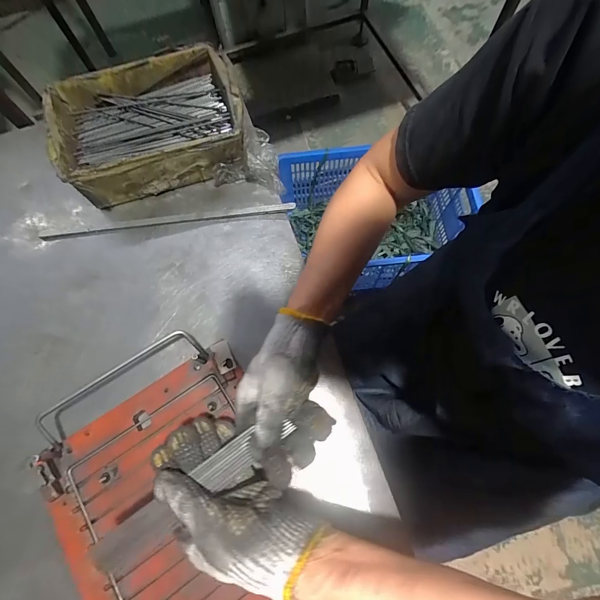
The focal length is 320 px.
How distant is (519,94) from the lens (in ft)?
0.661

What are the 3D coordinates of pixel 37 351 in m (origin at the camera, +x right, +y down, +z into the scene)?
(-0.333, 0.065, 0.409)

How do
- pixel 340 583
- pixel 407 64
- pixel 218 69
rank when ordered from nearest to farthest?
pixel 340 583 → pixel 218 69 → pixel 407 64

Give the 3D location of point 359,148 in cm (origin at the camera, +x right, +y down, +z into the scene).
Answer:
(18.2, -46.2, 98.4)

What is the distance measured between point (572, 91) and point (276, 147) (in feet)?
4.428

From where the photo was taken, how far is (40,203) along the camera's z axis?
18.94 inches

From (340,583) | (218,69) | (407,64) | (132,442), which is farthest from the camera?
(407,64)

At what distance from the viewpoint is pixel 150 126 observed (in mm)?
459

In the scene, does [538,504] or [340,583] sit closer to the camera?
[340,583]

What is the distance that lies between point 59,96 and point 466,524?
84.3cm

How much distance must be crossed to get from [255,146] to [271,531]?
48.3cm

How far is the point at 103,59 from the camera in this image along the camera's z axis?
159.9cm

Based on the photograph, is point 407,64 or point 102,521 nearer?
point 102,521

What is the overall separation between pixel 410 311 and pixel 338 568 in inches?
13.29

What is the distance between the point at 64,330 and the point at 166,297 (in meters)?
0.130

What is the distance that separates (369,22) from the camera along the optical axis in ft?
4.721

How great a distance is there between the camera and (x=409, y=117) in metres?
0.287

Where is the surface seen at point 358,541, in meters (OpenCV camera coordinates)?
(0.047, 0.194, 0.259)

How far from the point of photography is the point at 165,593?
0.319 m

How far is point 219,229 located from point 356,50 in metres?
1.430

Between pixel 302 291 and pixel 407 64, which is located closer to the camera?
pixel 302 291

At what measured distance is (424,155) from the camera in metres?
0.279

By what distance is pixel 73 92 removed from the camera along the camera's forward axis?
0.473 meters
